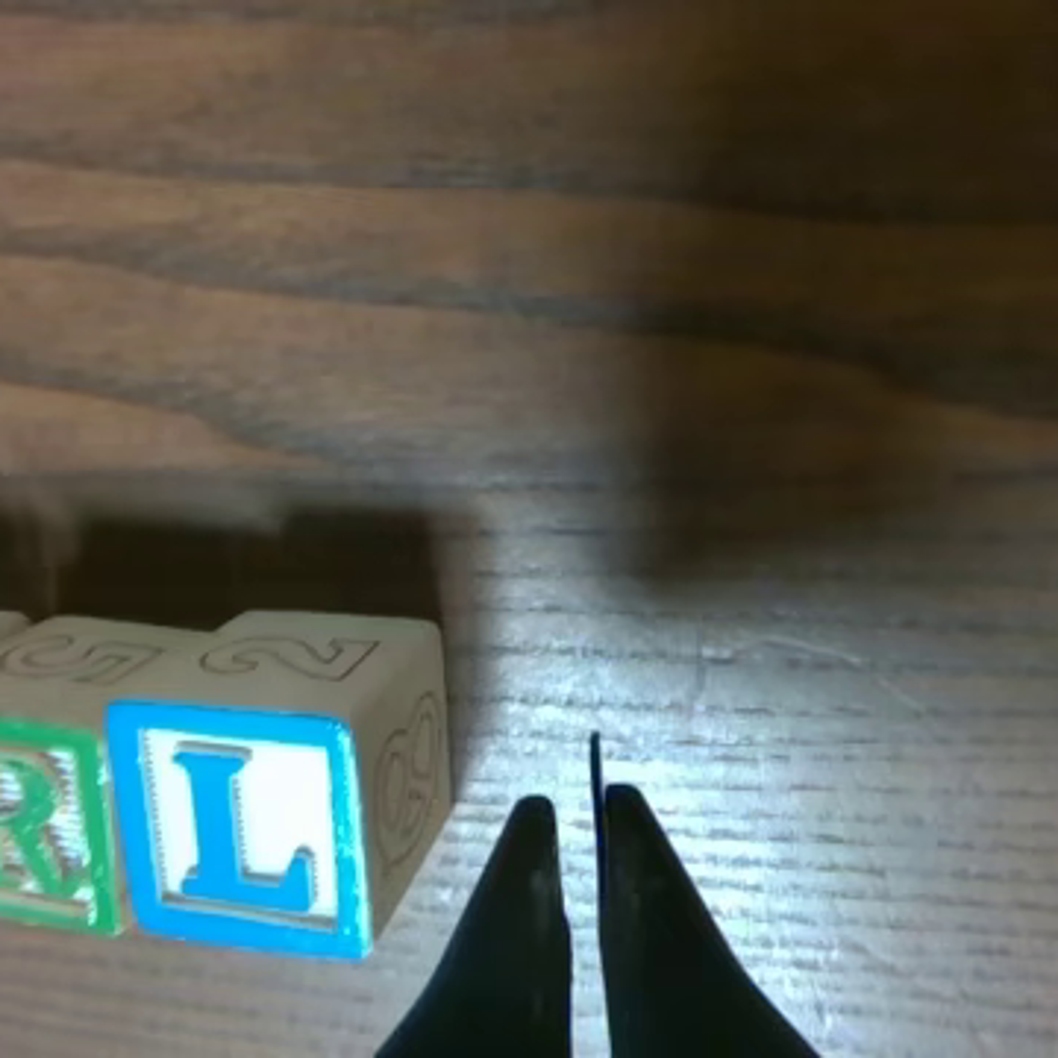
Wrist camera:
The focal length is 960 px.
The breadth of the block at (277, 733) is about 1.6 in.
